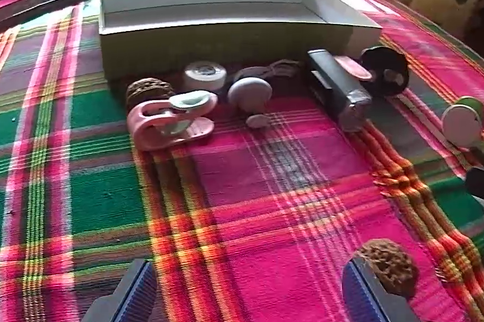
Operator: Is the left half of the image free of the pink clip?
Robot: No.
Operator: If the green-and-white spool were pushed straight away from the pink clip, which way would it move from the camera's view, left or right?
Robot: Right.
